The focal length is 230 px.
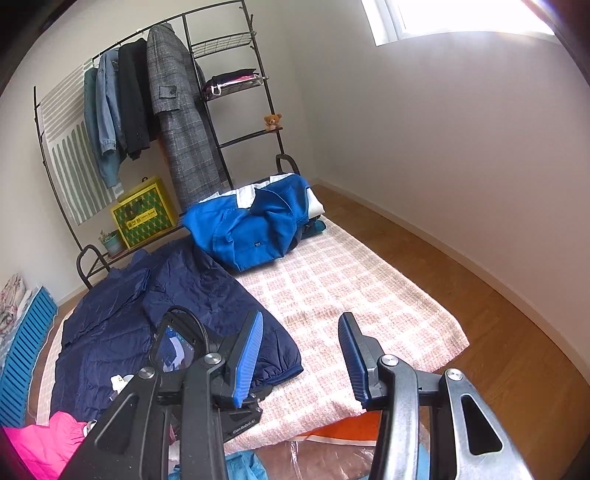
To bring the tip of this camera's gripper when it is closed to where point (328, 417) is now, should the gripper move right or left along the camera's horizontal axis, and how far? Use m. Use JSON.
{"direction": "right", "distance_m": 0.040}

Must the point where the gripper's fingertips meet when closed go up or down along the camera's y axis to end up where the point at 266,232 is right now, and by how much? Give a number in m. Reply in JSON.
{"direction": "up", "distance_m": 0.088}

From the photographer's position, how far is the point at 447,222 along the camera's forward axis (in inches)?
33.34

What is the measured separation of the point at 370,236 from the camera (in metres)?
1.146

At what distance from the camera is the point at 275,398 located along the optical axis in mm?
265

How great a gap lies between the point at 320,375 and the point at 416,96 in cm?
101.1

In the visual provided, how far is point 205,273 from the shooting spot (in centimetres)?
48.1

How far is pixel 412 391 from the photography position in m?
0.054

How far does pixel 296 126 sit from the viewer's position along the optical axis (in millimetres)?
1540

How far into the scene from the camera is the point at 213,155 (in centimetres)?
103.8

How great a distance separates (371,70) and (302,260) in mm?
991

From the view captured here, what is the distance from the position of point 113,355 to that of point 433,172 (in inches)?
47.83

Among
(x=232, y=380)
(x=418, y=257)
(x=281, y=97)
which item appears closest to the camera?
(x=232, y=380)

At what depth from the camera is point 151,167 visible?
3.724ft

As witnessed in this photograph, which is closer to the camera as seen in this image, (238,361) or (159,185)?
(238,361)

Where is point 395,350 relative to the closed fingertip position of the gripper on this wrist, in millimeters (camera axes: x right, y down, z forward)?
(144, 102, 161)

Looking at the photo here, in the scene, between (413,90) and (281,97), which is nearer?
(413,90)

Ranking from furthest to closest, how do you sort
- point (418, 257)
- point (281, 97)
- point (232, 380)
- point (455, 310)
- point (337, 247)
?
point (281, 97) → point (418, 257) → point (455, 310) → point (337, 247) → point (232, 380)

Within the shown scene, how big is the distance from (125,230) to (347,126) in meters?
1.419

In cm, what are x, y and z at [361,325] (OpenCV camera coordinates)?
(10.3, 11.0, 33.9)

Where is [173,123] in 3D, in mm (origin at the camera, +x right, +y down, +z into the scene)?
(-565, -609, 801)

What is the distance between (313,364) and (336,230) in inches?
14.83

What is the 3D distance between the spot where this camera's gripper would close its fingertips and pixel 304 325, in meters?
0.245

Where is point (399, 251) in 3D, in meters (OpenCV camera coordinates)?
(0.488, -0.020, 1.002)

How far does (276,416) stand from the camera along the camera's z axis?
0.242 meters

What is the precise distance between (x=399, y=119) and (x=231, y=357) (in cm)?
110.4

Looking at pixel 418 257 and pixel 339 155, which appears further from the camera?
pixel 339 155
